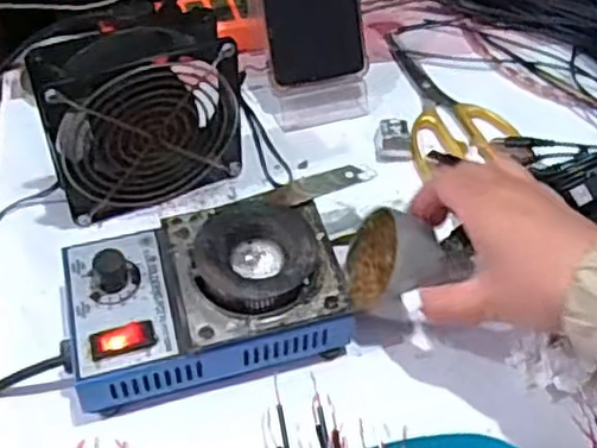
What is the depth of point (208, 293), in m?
0.409
